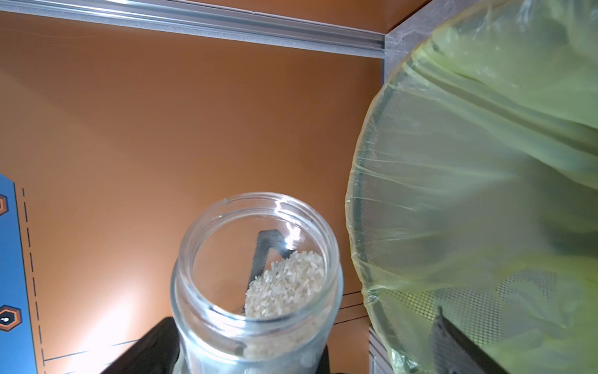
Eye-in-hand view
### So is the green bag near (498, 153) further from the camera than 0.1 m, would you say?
Yes.

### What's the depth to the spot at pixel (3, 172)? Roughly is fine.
0.46 m.

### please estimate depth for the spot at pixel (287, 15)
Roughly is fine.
0.56 m.

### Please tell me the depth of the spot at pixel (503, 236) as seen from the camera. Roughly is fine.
0.27 m.

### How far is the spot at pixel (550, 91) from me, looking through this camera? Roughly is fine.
0.14 m.

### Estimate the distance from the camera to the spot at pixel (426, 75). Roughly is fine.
0.18 m.

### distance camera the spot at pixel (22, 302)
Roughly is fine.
0.48 m.

